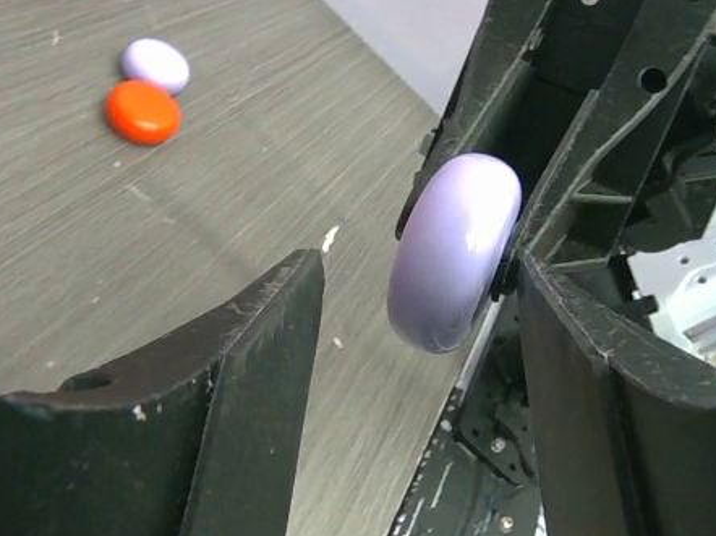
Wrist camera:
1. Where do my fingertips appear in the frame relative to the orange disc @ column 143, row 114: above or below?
below
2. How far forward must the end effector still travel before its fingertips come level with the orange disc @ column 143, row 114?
237 mm
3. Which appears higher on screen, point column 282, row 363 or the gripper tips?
the gripper tips
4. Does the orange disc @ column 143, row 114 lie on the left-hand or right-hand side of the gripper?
left
